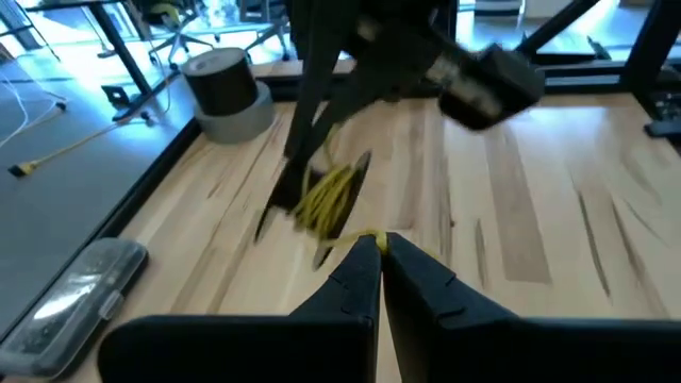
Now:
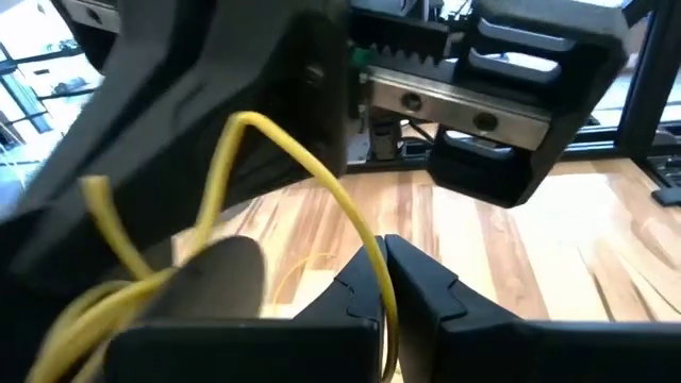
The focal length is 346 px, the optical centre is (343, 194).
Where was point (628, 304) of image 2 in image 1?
[603, 216]
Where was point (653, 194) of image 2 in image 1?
[646, 126]
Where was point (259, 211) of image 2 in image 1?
[280, 130]
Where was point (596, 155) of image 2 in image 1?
[600, 90]
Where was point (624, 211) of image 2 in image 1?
[615, 140]
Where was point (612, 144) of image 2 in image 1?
[617, 79]
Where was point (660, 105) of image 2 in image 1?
[667, 45]
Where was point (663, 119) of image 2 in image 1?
[670, 57]
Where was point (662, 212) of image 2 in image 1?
[650, 143]
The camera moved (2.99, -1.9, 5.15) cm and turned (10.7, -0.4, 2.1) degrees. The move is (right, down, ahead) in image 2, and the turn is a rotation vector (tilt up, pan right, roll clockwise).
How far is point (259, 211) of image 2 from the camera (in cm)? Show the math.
Same point in image 1: (280, 130)
Lens distortion: small
Without the rotation = (280, 130) rotated by (-10.7, 0.4, -2.1) degrees = (282, 198)
Shift in x = 282 - 259 = 23 px
Pixels from centre = 282 - 343 = -61 px
Depth = (focal length · move right - pixels from centre · move ahead) / shift = (346 · 2.99 - (-61) · 5.15) / 23 = (1034.54 - (-314.15)) / 23 = 1348.69 / 23 = 58.6 cm
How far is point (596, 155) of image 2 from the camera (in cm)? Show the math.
Same point in image 1: (600, 90)
Lens distortion: small
Without the rotation = (600, 90) rotated by (-10.7, 0.4, -2.1) degrees = (591, 148)
Shift in y = 148 - 155 = -7 px, too small to triangulate
Depth by eye ≈ 52.4 cm
